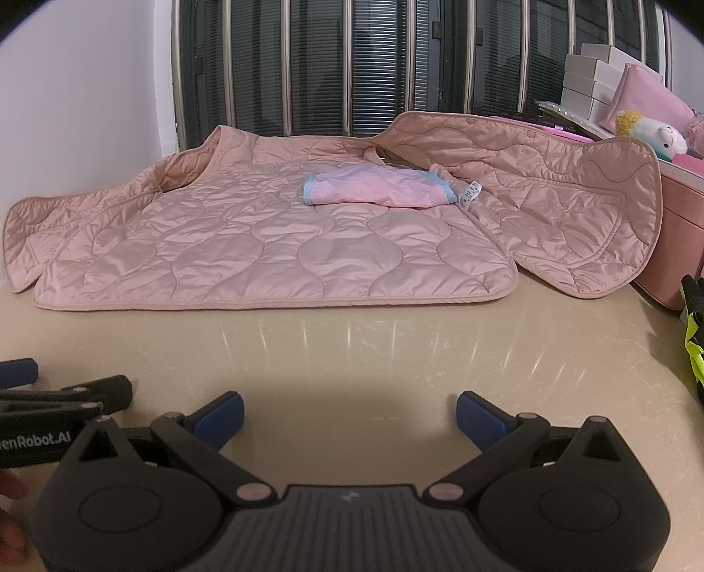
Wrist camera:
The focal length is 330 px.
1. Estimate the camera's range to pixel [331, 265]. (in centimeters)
approximately 25.4 cm
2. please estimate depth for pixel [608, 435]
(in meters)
approximately 0.064 m
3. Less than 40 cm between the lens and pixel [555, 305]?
yes
